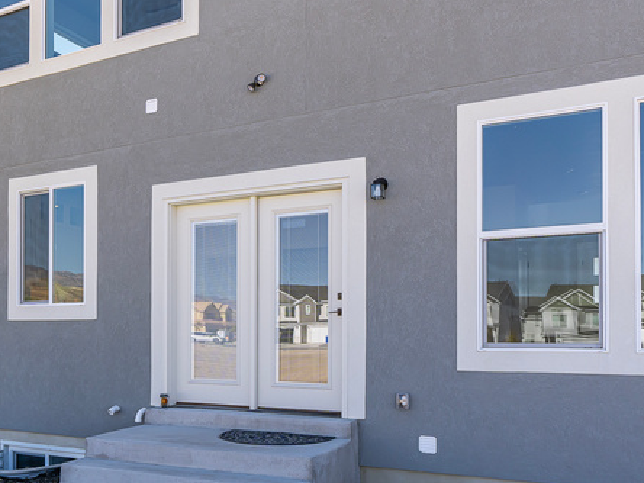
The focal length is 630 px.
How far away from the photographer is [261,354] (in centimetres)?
579

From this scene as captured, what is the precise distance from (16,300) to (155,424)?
247 cm

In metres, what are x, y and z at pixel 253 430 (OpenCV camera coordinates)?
(-0.62, 1.66, 5.30)

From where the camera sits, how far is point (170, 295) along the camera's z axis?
607cm

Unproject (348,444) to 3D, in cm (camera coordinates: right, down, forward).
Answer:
(19, 164, 495)

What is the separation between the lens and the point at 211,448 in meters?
4.58

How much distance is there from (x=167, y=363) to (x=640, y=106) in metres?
4.35

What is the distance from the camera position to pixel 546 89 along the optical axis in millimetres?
5169

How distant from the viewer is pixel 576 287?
4.96 metres

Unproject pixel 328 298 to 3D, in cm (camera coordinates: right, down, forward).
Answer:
(2, 53, 561)

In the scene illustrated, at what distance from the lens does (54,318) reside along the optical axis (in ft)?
21.5

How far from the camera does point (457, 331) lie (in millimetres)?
5073

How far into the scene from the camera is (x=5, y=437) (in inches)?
262

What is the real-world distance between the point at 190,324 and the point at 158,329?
1.05ft

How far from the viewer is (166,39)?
6.48 m

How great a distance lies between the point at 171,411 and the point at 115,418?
0.83 metres
